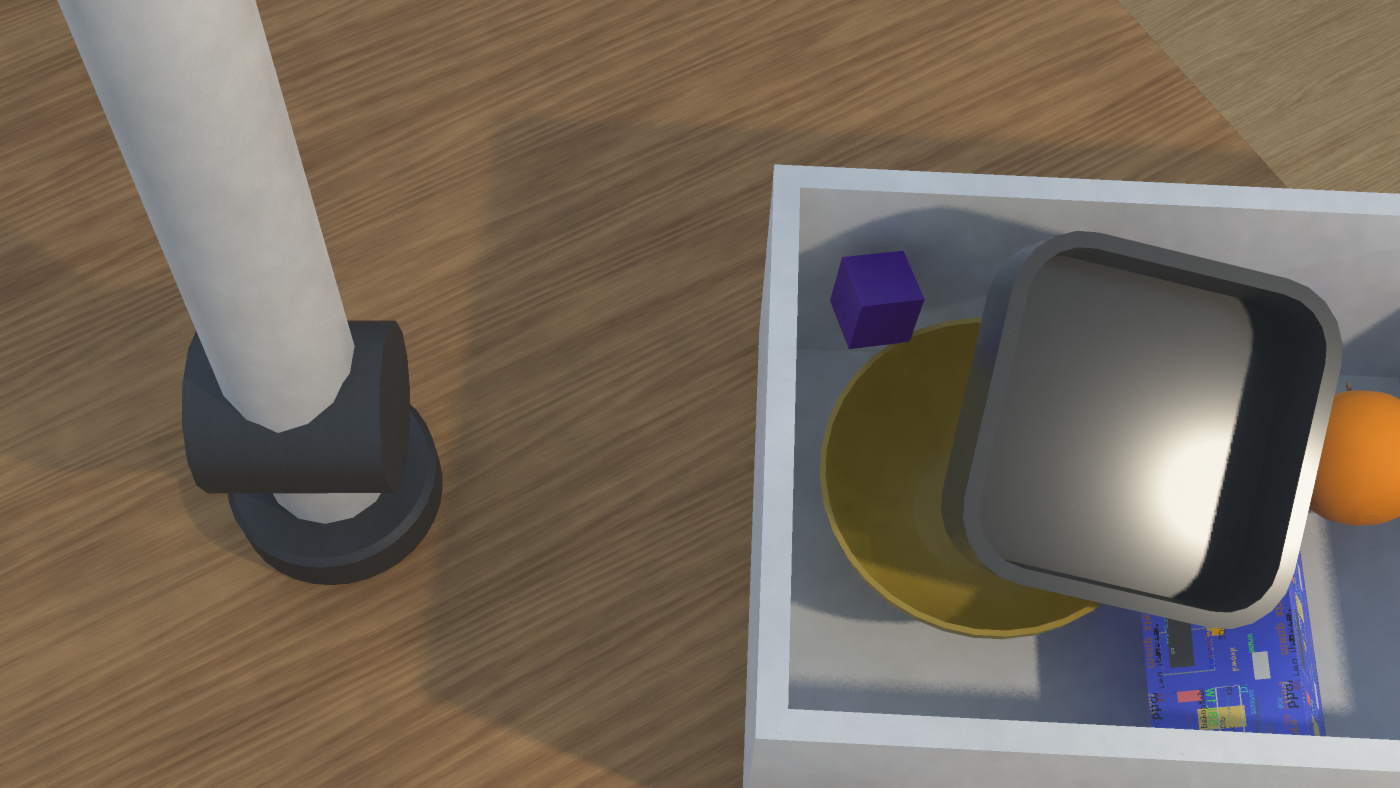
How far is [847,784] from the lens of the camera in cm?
72.5

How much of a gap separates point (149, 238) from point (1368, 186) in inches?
60.06

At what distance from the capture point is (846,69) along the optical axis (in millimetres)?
1048

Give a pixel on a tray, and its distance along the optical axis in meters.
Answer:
(1142, 428), 0.772 meters

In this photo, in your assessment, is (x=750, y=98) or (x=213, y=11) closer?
(x=213, y=11)

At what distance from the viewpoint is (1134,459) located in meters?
0.772

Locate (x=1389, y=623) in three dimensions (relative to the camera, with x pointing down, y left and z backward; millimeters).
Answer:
(128, -384, -867)

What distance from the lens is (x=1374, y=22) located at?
205.9 cm

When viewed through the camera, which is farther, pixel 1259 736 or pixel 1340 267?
pixel 1340 267

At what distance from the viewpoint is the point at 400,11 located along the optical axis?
1067 mm

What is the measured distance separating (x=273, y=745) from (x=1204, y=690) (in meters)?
0.482

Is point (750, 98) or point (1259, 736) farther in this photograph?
point (750, 98)

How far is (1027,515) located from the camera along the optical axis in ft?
2.522

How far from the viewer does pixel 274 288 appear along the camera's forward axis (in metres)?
0.679

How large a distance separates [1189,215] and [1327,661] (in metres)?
0.262

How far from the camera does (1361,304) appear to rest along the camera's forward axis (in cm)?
86.9

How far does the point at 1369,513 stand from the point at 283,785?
0.590 metres

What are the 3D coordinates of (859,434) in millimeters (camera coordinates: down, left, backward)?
(22, -88, -855)
